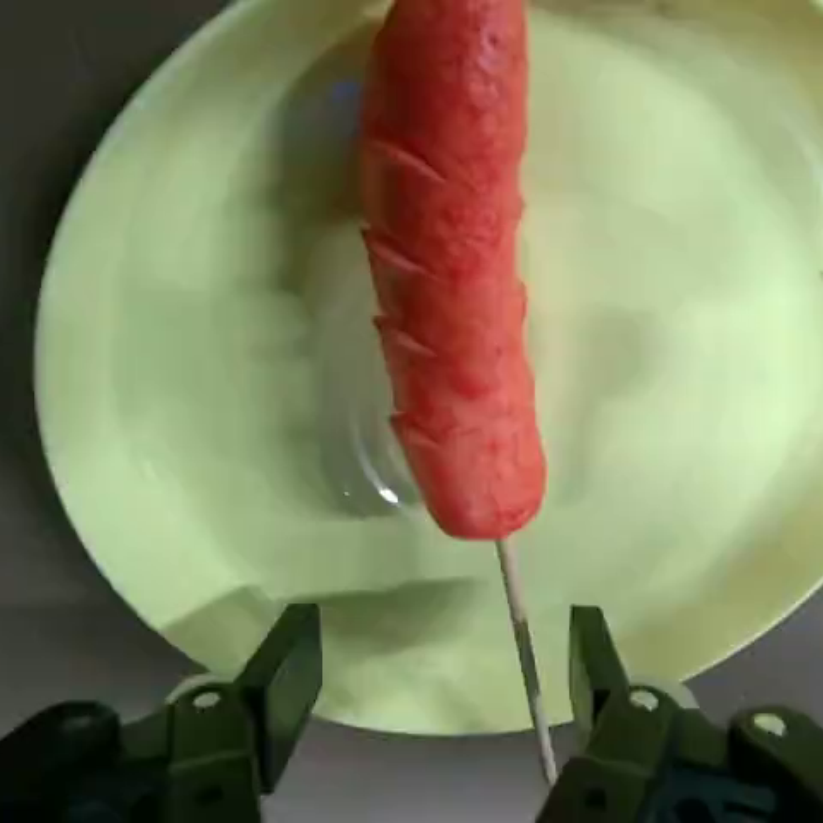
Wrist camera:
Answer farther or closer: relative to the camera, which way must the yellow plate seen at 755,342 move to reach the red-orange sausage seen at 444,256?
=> closer
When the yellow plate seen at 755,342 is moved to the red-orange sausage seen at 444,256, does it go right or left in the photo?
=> left
